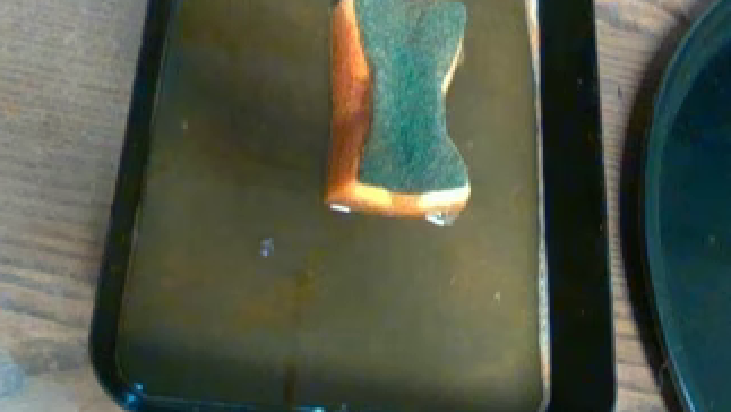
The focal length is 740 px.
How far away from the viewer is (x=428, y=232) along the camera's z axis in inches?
12.22

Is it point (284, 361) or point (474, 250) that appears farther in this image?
point (474, 250)

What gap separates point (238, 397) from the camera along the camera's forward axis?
0.269 m

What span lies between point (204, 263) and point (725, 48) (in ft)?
0.927

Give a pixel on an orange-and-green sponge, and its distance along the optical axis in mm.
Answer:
(401, 103), 290 mm

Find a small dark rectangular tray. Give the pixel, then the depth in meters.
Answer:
(145, 193), 0.278 meters

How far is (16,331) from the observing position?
255 mm

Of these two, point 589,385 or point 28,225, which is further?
point 589,385

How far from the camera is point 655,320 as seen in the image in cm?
31.0

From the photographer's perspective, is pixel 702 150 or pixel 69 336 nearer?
pixel 69 336

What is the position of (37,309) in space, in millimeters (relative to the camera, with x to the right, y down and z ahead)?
(-120, 38, 259)

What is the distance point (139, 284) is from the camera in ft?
0.880

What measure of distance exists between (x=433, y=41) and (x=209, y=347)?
0.494 ft

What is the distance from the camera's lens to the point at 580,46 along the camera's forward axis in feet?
1.072

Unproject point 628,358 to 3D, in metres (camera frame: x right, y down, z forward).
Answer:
(0.110, 0.064, 0.321)

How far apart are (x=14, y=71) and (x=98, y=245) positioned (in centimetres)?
8.0

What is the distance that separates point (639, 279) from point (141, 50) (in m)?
0.232

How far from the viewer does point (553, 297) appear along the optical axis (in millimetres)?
315

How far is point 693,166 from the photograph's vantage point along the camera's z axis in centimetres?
35.8
